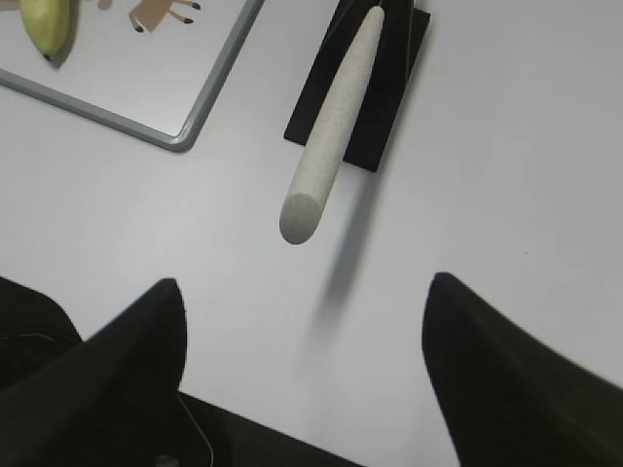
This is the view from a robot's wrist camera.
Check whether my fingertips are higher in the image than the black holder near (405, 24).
no

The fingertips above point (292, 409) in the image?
yes

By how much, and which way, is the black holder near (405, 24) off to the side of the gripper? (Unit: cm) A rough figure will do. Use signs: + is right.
7

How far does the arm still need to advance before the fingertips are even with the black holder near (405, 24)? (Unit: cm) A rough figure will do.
24

